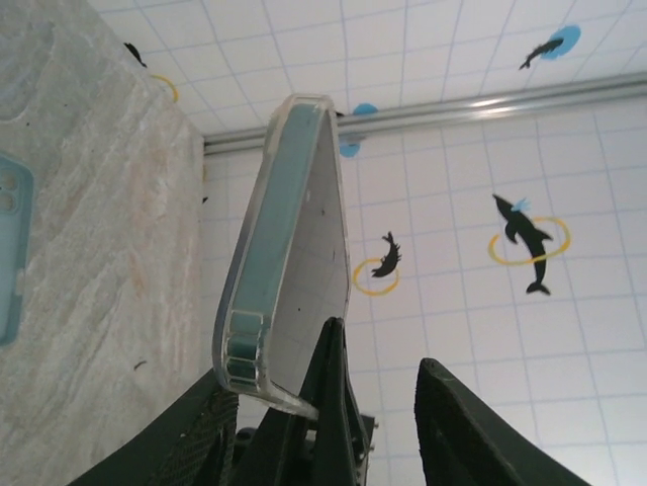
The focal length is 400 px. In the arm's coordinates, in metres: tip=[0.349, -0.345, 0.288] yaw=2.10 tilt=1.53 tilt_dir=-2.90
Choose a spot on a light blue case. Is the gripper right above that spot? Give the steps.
Light blue case: pixel (16, 179)
Going straight down, the gripper lands: left of the image
Gap right in the image ≈ 0.057 m
Gap up in the image ≈ 0.231 m
Image right, in the arm's axes = (cos(yaw), sin(yaw)) = (cos(2.10), sin(2.10)) = (-0.505, 0.863)
Image up, in the arm's axes = (-sin(yaw), cos(yaw)) = (-0.863, -0.505)
Move = gap right × image right + gap up × image up = 0.057 × (-0.505, 0.863) + 0.231 × (-0.863, -0.505) = (-0.228, -0.067) m
New position = tip + move = (0.349, -0.345) + (-0.228, -0.067) = (0.121, -0.412) m
Distance to move = √((-0.228)² + (-0.067)²) = 0.238 m
Lined up (within 0.02 m)? 0.238 ≥ 0.02, so no
